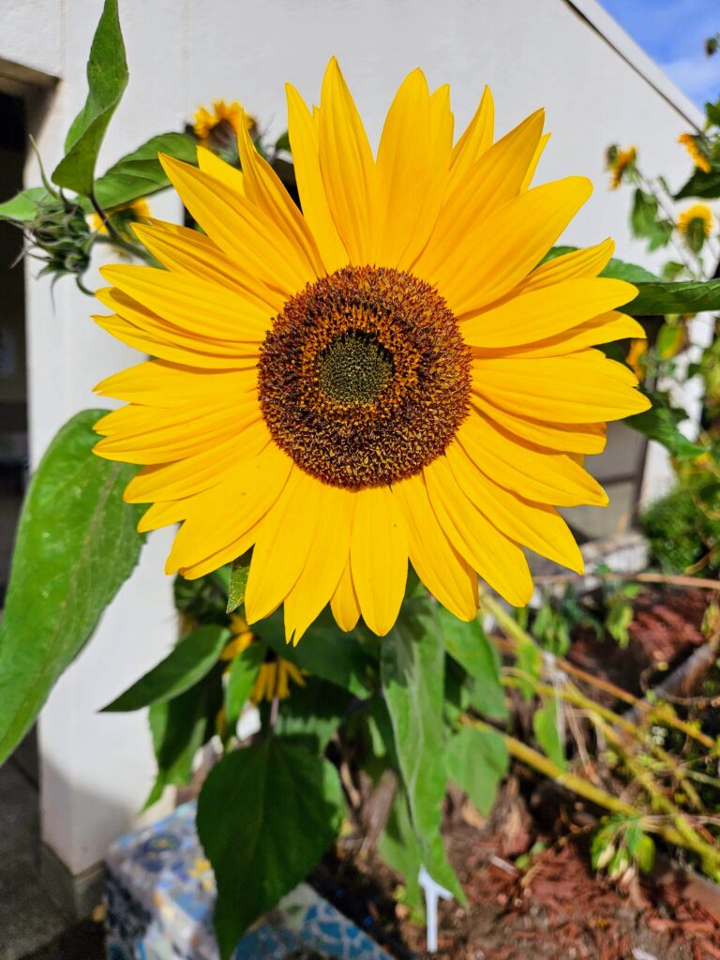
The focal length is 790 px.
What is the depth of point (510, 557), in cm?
23.2
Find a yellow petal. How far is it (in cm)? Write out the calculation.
Pixel: (347, 166)
Edge pixels: (333, 56), (362, 262)
Size in the image = √((362 - 333)² + (262 - 56)²) = 208 px
Actual size ≈ 5.7 cm
Depth = focal length · actual size / size in the image = 790 · 5.7 / 208 = 21.6 cm
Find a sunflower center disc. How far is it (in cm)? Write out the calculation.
Pixel: (364, 376)
Edge pixels: (333, 484), (395, 271)
Size in the image = √((395 - 333)² + (484 - 271)²) = 222 px
Actual size ≈ 7.1 cm
Depth = focal length · actual size / size in the image = 790 · 7.1 / 222 = 25.3 cm
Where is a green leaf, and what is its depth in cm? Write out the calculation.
Pixel: (421, 726)
Edge pixels: (406, 602), (457, 898)
Size in the image = √((457 - 406)² + (898 - 602)²) = 300 px
Actual size ≈ 10.9 cm
Depth = focal length · actual size / size in the image = 790 · 10.9 / 300 = 28.7 cm
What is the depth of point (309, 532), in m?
0.254
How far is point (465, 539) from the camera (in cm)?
24.1
